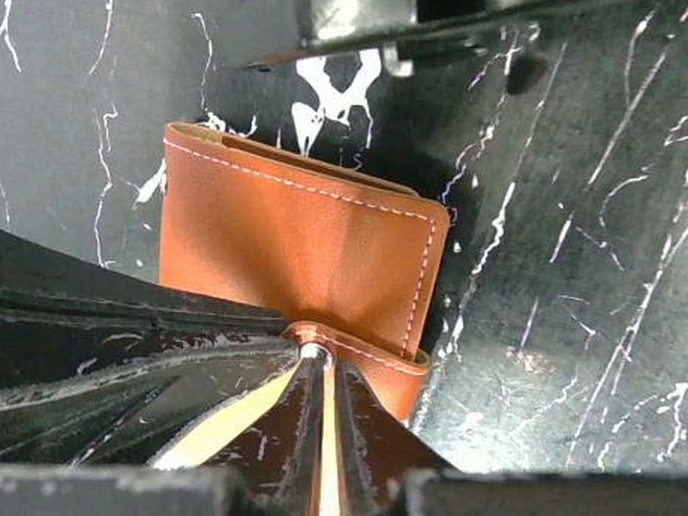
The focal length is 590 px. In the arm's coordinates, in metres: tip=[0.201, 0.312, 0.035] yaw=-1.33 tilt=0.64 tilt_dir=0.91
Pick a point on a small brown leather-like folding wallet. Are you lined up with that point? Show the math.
Small brown leather-like folding wallet: pixel (323, 243)
Going straight down, the gripper lands at: (366, 337)
Gap right in the picture: about -0.004 m
Gap up in the picture: about 0.032 m
Picture right, in the arm's axes = (cos(yaw), sin(yaw)) = (cos(-1.33), sin(-1.33)) = (0.238, -0.971)
Picture up, in the arm's axes = (-sin(yaw), cos(yaw)) = (0.971, 0.238)
Move = gap right * picture right + gap up * picture up = -0.004 * (0.238, -0.971) + 0.032 * (0.971, 0.238) = (0.030, 0.011) m
Target = tip + move = (0.201, 0.312) + (0.030, 0.011) = (0.231, 0.323) m
Length of the move = sqrt(0.030^2 + 0.011^2) = 0.032 m
Lined up (within 0.02 m)? 0.032 >= 0.02, so no
